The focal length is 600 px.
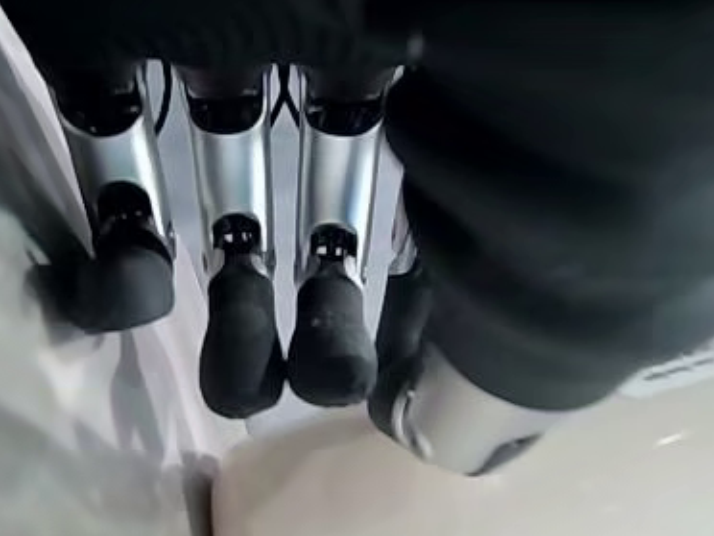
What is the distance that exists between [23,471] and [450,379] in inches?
2.59

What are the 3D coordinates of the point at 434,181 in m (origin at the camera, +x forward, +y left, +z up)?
(0.074, -0.009, 0.010)

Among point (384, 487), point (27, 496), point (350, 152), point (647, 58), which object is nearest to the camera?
point (647, 58)

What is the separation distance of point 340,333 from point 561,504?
79mm

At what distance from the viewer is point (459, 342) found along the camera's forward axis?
89 mm

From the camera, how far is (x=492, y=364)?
0.087m

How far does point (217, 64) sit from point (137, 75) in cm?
4.0

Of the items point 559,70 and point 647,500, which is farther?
point 647,500

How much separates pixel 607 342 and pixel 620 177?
2.6cm

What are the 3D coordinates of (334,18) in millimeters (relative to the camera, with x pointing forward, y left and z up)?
(73, 3, 28)

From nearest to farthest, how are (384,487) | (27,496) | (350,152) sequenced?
1. (27,496)
2. (350,152)
3. (384,487)

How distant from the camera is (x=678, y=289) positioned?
0.231ft

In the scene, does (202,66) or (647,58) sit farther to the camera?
(202,66)

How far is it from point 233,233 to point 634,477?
0.389ft

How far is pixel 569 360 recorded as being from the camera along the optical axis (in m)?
0.081

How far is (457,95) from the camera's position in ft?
0.214

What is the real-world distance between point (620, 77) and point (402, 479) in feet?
0.421

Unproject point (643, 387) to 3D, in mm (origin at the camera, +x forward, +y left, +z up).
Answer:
(163, -74, -32)

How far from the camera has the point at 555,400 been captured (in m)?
0.088

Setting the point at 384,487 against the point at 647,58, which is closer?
the point at 647,58

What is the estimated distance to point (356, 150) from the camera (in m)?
0.130

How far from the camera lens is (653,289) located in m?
0.070

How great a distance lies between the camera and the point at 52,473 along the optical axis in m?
0.087
